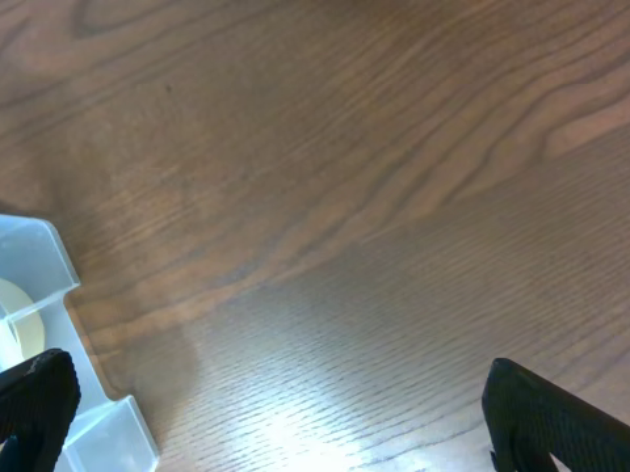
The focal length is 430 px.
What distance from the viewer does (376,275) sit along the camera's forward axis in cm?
33.1

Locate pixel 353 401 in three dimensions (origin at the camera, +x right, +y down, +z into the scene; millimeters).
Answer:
(30, 130, 339)

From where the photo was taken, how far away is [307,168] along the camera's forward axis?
0.328m

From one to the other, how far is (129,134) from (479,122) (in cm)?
26.9

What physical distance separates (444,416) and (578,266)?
148mm

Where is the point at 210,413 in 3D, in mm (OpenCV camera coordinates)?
(-86, 147, 344)

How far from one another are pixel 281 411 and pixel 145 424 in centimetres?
11.8

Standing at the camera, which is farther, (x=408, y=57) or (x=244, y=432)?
(x=244, y=432)

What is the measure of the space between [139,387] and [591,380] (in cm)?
35.0

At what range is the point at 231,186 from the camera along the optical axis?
1.085ft

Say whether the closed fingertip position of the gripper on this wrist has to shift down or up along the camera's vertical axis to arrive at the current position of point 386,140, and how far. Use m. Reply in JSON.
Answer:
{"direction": "up", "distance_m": 0.105}

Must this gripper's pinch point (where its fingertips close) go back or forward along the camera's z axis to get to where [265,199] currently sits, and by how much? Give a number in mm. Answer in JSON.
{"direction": "forward", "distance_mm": 236}

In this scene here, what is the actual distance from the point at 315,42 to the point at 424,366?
0.260 metres

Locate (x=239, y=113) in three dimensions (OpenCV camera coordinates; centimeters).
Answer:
(-5.9, -9.5, 32.6)

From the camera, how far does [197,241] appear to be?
1.099ft

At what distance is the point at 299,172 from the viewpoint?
0.328 metres

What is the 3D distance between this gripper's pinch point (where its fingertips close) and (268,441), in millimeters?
284

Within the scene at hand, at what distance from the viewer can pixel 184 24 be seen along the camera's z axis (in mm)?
323

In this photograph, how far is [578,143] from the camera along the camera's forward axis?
1.047ft

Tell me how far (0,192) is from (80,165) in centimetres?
7.8

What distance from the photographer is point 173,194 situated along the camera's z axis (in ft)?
1.092

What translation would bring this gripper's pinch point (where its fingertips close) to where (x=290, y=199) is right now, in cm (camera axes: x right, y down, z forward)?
(-1.0, -6.2, 23.5)

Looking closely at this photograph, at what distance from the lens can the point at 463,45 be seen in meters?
0.317
